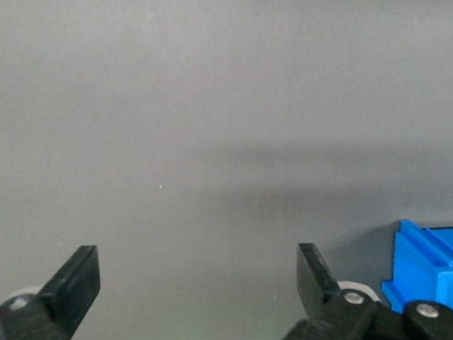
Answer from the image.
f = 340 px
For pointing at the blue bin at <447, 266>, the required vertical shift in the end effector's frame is down.
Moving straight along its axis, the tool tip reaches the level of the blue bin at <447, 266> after 11.0 inches.
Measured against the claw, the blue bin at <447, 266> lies right.
